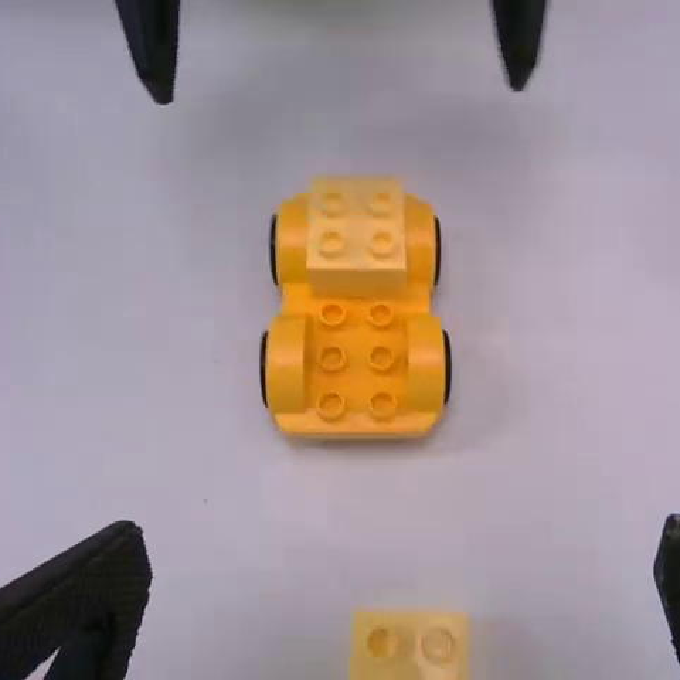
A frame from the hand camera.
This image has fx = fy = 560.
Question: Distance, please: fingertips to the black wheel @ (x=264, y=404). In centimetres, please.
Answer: 9.6

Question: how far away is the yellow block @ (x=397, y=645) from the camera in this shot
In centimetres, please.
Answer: 14.7

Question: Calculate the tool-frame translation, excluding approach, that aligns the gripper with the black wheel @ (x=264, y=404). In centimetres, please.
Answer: 4.4 to the left, 2.2 down

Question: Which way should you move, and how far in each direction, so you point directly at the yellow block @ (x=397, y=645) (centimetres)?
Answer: 0.1 to the left, 6.3 down

